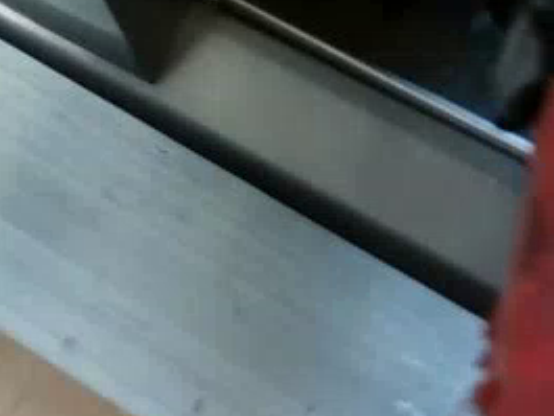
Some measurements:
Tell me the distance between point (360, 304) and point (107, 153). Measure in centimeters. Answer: 5.8 cm
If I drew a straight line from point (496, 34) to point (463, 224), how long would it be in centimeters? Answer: 3.6 cm
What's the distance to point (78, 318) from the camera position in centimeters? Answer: 24.2 cm
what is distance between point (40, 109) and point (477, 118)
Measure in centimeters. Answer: 8.6 cm
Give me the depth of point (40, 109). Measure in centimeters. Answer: 25.4 cm
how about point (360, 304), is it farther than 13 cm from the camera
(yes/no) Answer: Yes
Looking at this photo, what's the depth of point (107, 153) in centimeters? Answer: 25.0 cm
